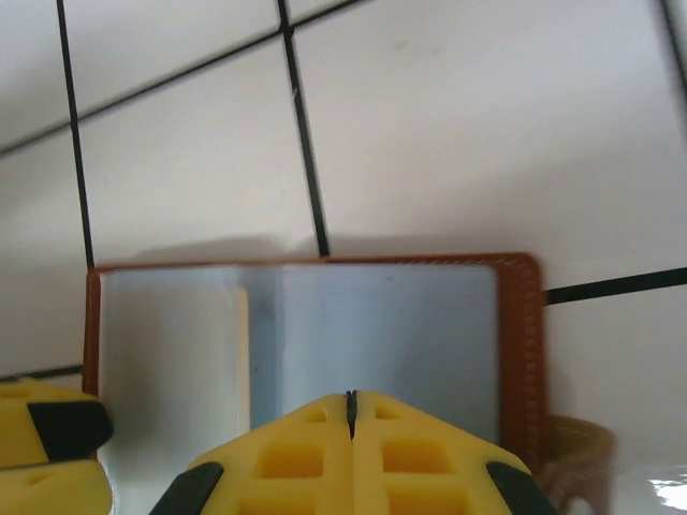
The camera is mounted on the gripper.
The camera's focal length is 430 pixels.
### Which is nearer in depth, the surface at (547, 78) or the surface at (27, 337)?
surface at (547, 78)

### What distance is the surface at (410, 314) from the camera at? Give it in inches. Round it. Leave out the unit.
5

### Report the depth value at the surface at (593, 81). Give it in inches. Round it. Leave out the unit.
4

### If you stretched a string from the surface at (333, 108) straight to the surface at (341, 476), how long would it be? Give it in inches. Round it. Leave out the unit.
4

